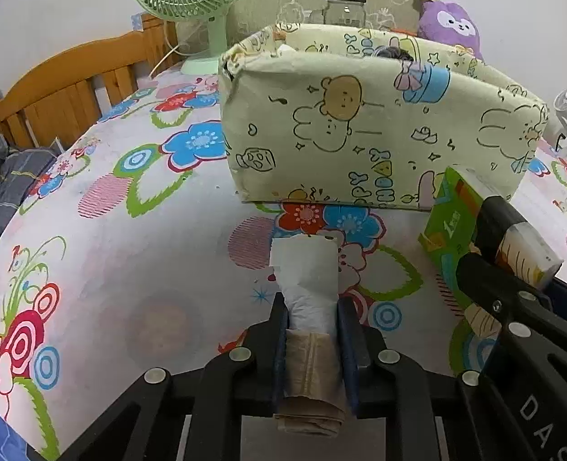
> Where along the depth axis is the flower-print bed sheet at pixel x=136, y=257, counting from the camera in cm?
~16.0 centimeters
> Which lies at a shorter distance from the camera: the spot at pixel x=292, y=295 or the spot at pixel x=249, y=172?
the spot at pixel x=292, y=295
> Compared with the spot at pixel x=177, y=250, is the spot at pixel x=368, y=417 closer to the camera?
yes
> The spot at pixel x=474, y=333: more than 30 centimeters from the lens or not?
no
> Estimate depth: the spot at pixel x=341, y=438. Report lengths in cm.
~9.1 centimeters
